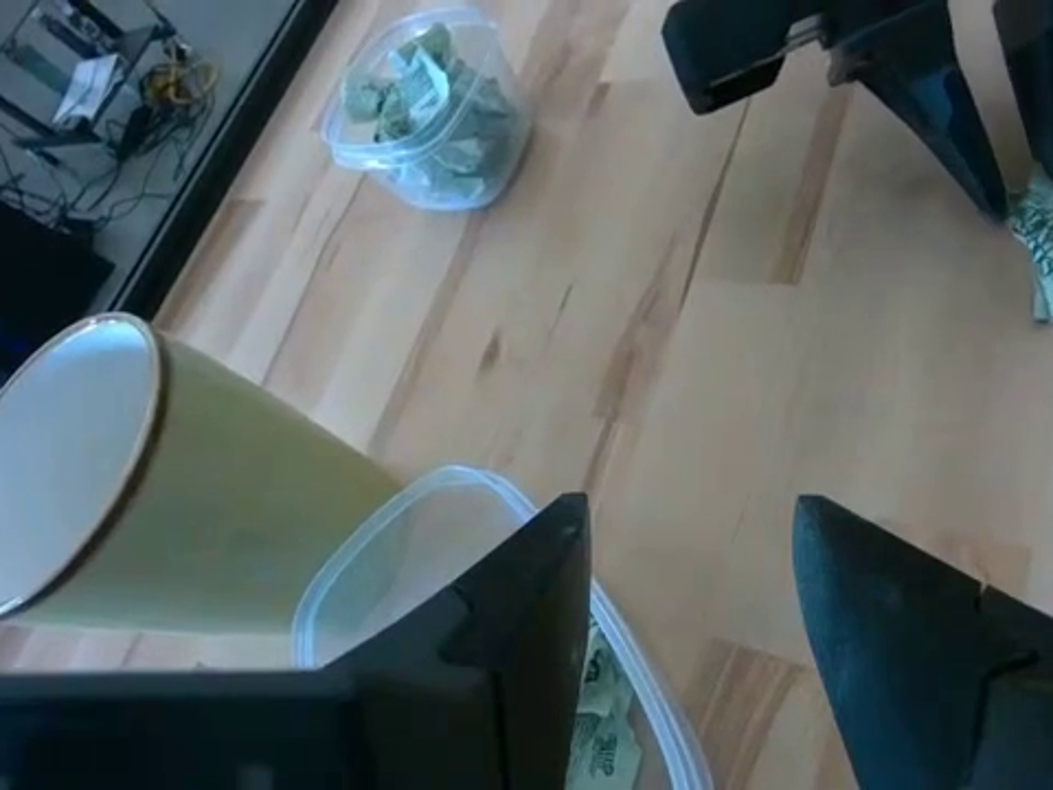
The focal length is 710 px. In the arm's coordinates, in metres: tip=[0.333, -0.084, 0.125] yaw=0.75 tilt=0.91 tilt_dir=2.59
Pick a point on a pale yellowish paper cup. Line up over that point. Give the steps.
Pale yellowish paper cup: at (152, 503)
Going straight down, the gripper lands at: (799, 657)
Gap right in the picture ≈ -0.158 m
Gap up in the picture ≈ 0.033 m
Picture right, in the arm's axes = (cos(yaw), sin(yaw)) = (cos(0.75), sin(0.75)) = (0.732, 0.682)
Picture up, in the arm's axes = (-sin(yaw), cos(yaw)) = (-0.682, 0.732)
Move = gap right × picture right + gap up × picture up = -0.158 × (0.732, 0.682) + 0.033 × (-0.682, 0.732) = (-0.138, -0.084) m
New position = tip + move = (0.333, -0.084) + (-0.138, -0.084) = (0.195, -0.168) m
Distance to move = √((-0.138)² + (-0.084)²) = 0.162 m
Lined up already (within 0.02 m)? 0.162 ≥ 0.02, so no
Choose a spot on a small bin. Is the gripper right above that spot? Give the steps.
Small bin: at (426, 128)
Going straight down, the gripper lands at: (799, 657)
Gap right in the picture ≈ -0.130 m
Gap up in the picture ≈ 0.222 m
Picture right, in the arm's axes = (cos(yaw), sin(yaw)) = (cos(0.75), sin(0.75)) = (0.732, 0.682)
Picture up, in the arm's axes = (-sin(yaw), cos(yaw)) = (-0.682, 0.732)
Move = gap right × picture right + gap up × picture up = -0.130 × (0.732, 0.682) + 0.222 × (-0.682, 0.732) = (-0.247, 0.074) m
New position = tip + move = (0.333, -0.084) + (-0.247, 0.074) = (0.086, -0.010) m
Distance to move = √((-0.247)² + 0.074²) = 0.258 m
Lined up (within 0.02 m)? 0.258 ≥ 0.02, so no
